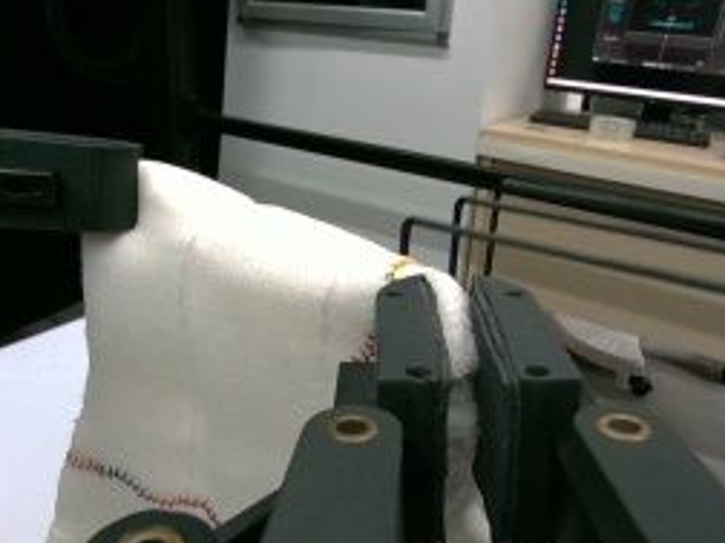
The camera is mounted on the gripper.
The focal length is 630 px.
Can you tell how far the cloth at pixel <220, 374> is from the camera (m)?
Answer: Approximately 0.166 m.
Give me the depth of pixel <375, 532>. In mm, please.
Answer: About 53 mm from the camera.
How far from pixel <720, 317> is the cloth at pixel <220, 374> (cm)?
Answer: Approximately 141.5 cm.
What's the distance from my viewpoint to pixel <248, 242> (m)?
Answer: Estimated at 0.160 m.
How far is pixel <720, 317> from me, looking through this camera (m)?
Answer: Somewhere near 1.318 m.
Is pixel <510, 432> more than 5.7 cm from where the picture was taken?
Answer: yes
